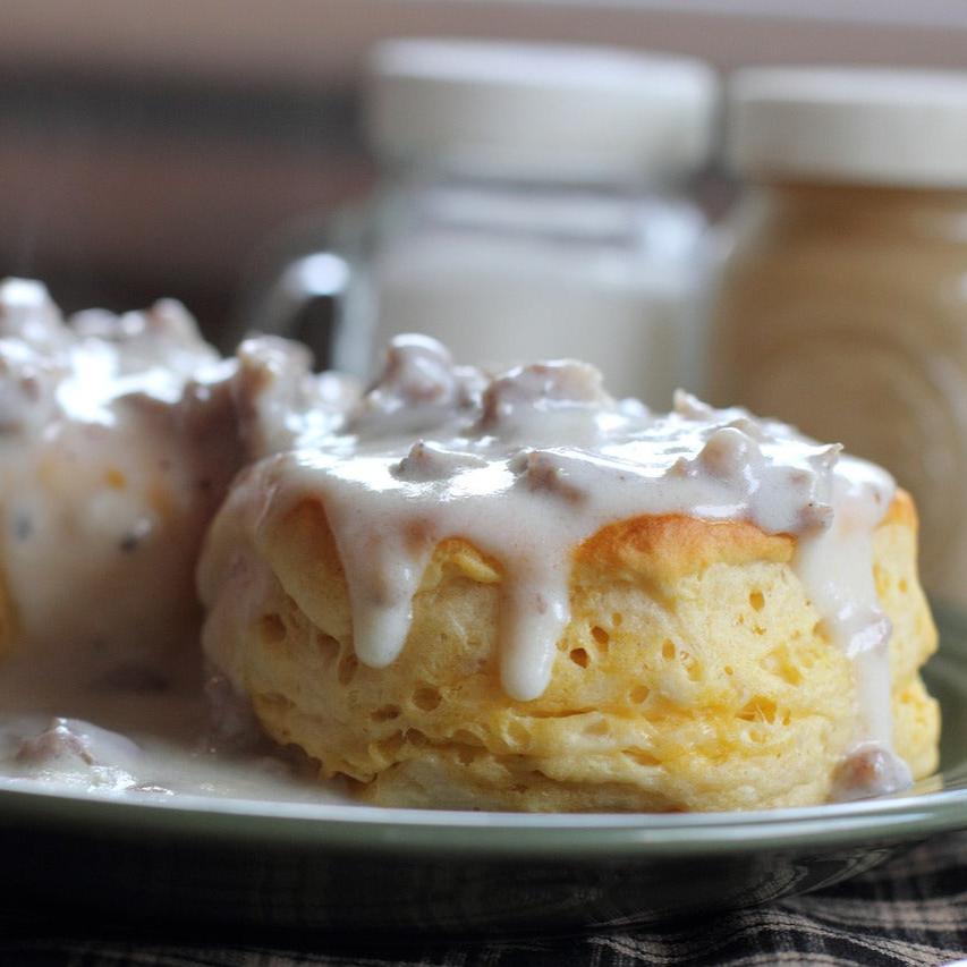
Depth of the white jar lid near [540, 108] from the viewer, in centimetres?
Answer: 39.7
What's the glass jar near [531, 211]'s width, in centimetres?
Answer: 6.3
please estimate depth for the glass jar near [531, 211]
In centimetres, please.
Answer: 41.5
